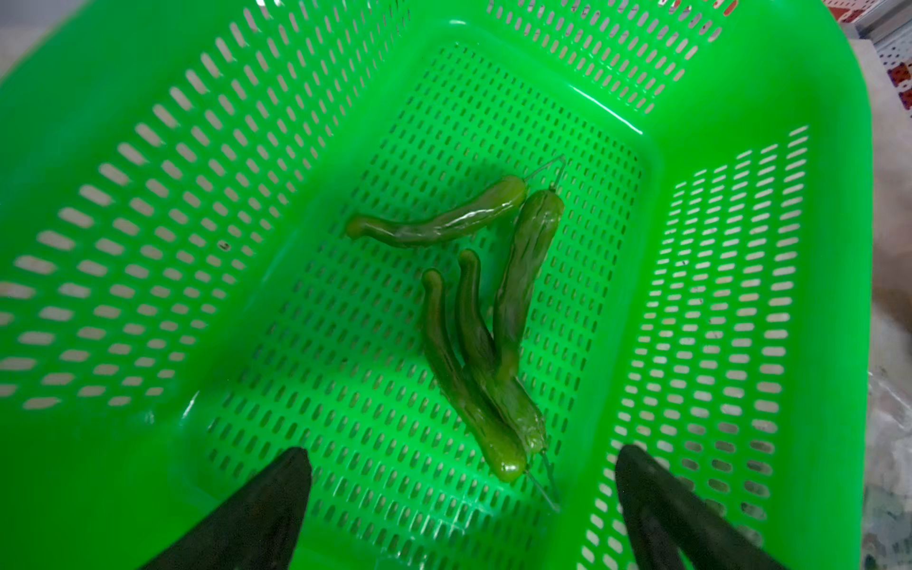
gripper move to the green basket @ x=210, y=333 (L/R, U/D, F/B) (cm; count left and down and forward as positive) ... (+11.3, -0.3, +5.7)
